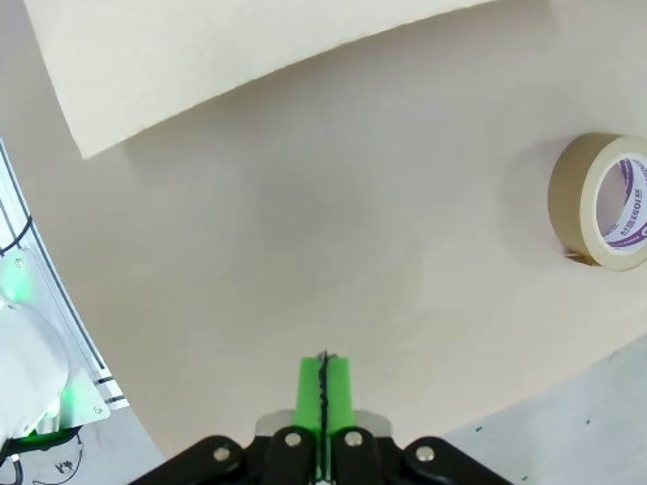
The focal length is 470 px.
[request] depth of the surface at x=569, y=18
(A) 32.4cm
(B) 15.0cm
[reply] A
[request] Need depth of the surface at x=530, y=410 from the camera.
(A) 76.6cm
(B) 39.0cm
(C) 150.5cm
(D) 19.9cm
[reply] C
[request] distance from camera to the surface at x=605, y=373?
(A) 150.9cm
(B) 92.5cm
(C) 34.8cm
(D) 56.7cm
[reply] A
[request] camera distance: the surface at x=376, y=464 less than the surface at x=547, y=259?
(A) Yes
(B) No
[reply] A
